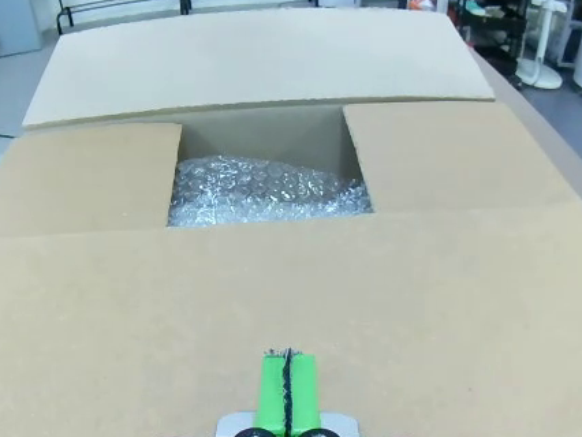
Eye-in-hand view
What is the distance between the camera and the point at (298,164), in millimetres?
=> 359 millimetres.
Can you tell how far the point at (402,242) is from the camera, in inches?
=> 8.5 inches.
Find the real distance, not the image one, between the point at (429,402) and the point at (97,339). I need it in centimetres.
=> 12.2 centimetres.
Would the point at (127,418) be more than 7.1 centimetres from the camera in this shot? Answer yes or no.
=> Yes.
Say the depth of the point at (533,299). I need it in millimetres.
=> 190 millimetres.
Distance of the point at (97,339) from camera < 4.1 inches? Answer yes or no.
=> No.
